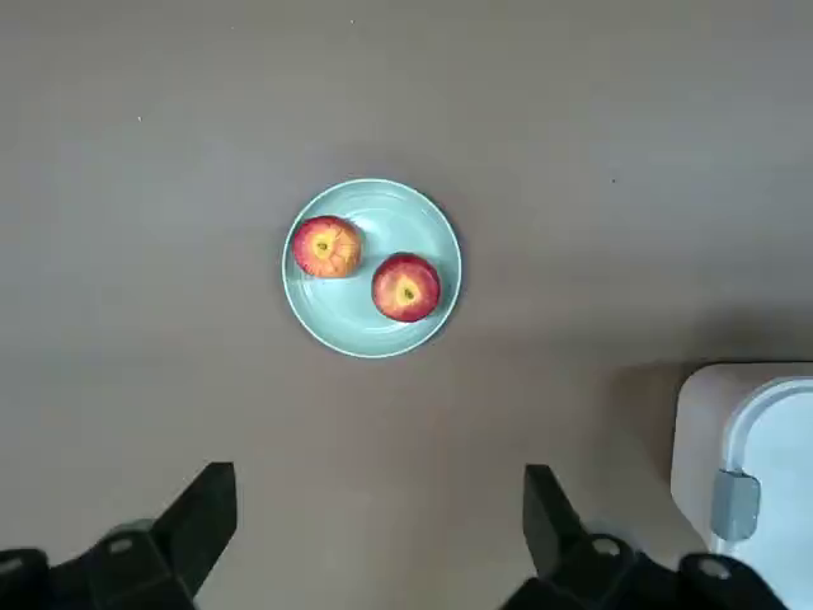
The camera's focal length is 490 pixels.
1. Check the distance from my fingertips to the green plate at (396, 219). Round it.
43 cm
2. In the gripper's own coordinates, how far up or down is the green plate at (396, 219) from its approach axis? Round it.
up by 10 cm
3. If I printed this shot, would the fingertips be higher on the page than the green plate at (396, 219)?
no
